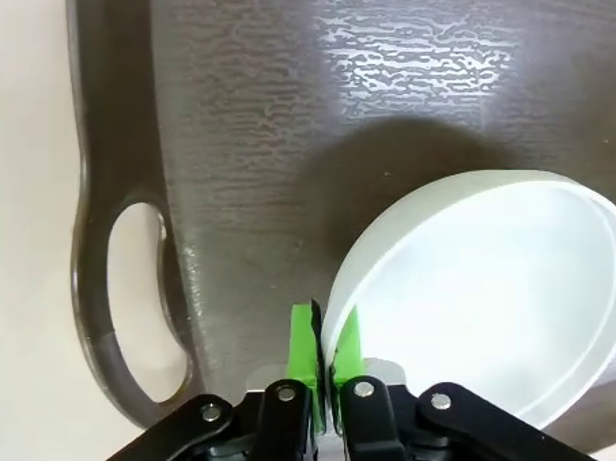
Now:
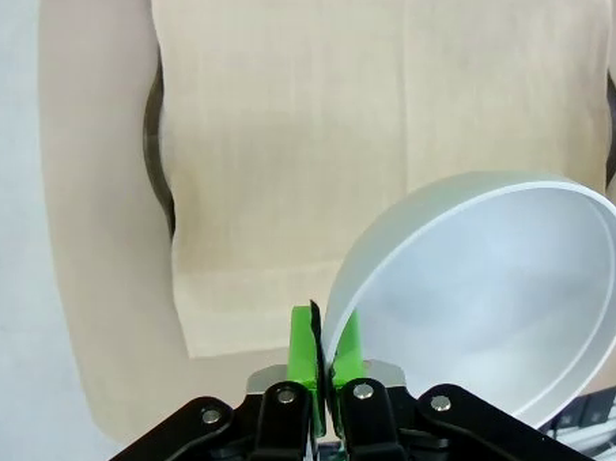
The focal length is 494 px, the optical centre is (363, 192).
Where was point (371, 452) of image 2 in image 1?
on the gripper
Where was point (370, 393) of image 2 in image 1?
on the gripper
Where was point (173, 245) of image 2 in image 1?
out of view
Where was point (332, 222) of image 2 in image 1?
hidden
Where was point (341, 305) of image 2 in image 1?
moved
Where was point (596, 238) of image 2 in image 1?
moved
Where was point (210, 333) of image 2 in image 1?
out of view
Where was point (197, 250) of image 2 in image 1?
out of view
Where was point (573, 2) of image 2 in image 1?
out of view
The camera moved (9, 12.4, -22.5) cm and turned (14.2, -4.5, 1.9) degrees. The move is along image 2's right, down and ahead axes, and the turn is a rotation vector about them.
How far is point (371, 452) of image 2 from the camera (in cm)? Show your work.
Same point in image 1: it moves with the camera, so can't triangulate
Estimated depth ≈ 8.8 cm
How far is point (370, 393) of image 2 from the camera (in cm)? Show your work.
Same point in image 1: it moves with the camera, so can't triangulate
Estimated depth ≈ 10.5 cm
